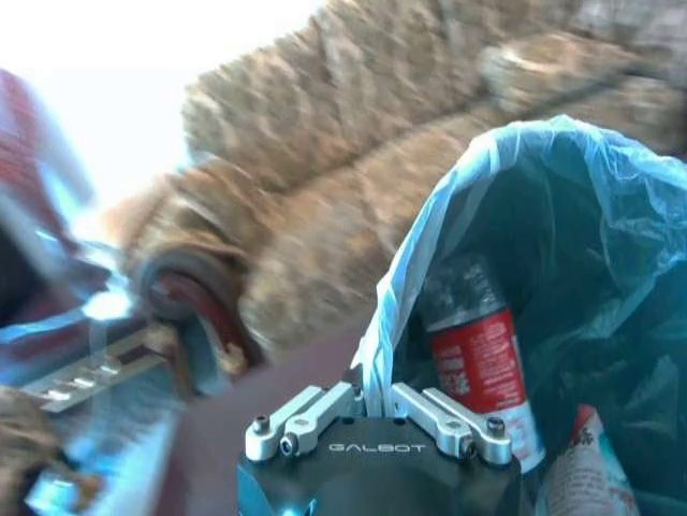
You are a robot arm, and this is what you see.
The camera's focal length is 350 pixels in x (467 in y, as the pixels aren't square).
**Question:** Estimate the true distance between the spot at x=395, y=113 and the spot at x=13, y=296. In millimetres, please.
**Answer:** 2139 millimetres.

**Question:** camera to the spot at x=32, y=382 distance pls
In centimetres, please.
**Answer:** 131.8 centimetres.

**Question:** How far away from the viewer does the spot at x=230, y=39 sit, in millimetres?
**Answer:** 1724 millimetres.

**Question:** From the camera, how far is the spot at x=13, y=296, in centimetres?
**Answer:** 186.7 centimetres.

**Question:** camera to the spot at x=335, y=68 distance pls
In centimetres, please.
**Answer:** 158.6 centimetres.

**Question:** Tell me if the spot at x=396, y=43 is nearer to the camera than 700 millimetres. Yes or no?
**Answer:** No.

